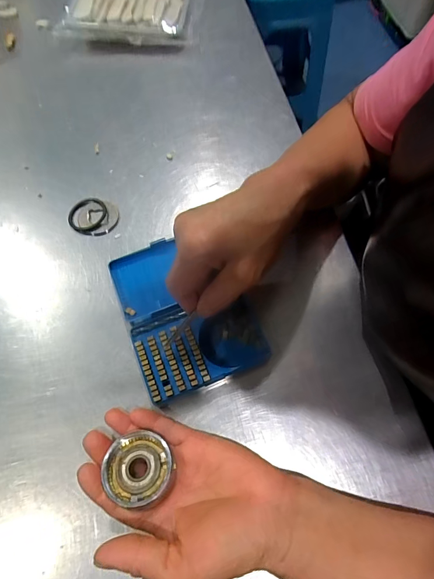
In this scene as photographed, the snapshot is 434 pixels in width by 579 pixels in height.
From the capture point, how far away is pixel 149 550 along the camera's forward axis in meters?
0.206

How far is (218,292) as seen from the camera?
258 mm

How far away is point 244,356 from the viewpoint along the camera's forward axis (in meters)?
0.310

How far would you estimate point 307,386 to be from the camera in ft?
0.997

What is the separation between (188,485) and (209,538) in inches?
1.86

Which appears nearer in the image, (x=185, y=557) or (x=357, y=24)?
(x=185, y=557)

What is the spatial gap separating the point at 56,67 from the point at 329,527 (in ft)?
1.977

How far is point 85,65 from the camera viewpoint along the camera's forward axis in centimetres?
48.8

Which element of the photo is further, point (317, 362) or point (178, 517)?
point (317, 362)

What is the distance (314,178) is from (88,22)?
16.45 inches

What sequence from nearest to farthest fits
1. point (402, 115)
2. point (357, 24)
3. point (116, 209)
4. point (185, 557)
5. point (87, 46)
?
point (185, 557), point (402, 115), point (116, 209), point (87, 46), point (357, 24)

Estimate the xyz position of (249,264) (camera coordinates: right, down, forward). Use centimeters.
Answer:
(2.2, -1.7, 24.3)

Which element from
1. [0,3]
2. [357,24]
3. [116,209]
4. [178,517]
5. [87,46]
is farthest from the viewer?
[357,24]

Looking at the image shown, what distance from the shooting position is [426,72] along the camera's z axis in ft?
0.839

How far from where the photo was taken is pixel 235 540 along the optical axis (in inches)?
8.13

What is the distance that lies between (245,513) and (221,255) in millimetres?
161

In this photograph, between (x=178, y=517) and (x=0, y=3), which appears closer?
(x=178, y=517)

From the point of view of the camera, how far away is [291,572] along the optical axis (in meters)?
0.209

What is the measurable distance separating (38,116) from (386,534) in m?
0.550

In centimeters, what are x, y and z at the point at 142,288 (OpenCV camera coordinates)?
(-7.0, -0.1, 33.5)

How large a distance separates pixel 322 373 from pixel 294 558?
5.39 inches

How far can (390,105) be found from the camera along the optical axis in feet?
0.966

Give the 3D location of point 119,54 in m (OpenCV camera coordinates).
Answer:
(-0.132, -0.320, 0.488)
